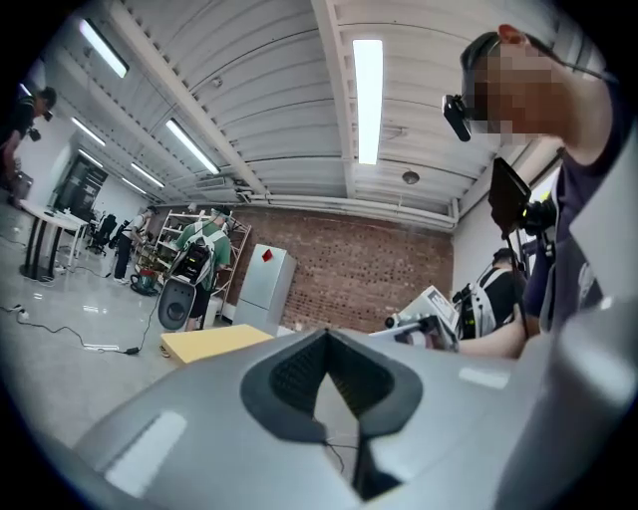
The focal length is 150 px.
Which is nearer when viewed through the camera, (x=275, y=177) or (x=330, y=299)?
(x=330, y=299)

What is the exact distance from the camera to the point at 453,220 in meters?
1.885

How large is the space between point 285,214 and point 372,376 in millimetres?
3177

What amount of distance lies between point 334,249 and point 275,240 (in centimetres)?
117.8

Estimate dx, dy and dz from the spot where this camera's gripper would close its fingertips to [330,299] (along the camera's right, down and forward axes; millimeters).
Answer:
(92, 655, 2233)

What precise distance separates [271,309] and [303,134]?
241.1 centimetres

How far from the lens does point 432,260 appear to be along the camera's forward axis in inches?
86.35

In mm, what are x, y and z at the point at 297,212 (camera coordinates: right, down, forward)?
(-538, -860, 2956)

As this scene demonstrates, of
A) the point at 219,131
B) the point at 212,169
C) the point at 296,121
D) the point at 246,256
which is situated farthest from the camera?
the point at 246,256

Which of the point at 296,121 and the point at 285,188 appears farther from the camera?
the point at 285,188

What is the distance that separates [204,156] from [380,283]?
3.474 metres

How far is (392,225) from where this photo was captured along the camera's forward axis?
2.503 metres

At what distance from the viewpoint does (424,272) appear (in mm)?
2168

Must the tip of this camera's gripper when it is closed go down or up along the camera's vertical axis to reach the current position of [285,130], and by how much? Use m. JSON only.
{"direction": "up", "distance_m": 1.713}

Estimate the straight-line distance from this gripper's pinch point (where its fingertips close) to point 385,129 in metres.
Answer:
2.050

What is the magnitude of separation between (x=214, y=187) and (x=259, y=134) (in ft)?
6.382

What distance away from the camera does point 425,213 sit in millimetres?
2009

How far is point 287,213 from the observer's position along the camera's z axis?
9.847 ft

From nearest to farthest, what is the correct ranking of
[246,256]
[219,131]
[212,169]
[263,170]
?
1. [219,131]
2. [212,169]
3. [263,170]
4. [246,256]

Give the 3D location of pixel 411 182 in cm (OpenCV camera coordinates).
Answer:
(101.4, -84.6, 151.8)

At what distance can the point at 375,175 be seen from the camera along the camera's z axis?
6.867 ft

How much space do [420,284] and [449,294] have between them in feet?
1.771

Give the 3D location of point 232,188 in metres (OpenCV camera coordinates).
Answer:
(-2.002, -1.458, 2.851)

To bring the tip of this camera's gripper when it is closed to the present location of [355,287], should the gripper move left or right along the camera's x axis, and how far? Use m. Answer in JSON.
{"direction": "right", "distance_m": 0.486}

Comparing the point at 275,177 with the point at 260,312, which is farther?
the point at 275,177

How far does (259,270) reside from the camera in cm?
204.1

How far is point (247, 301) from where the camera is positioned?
1.946 m
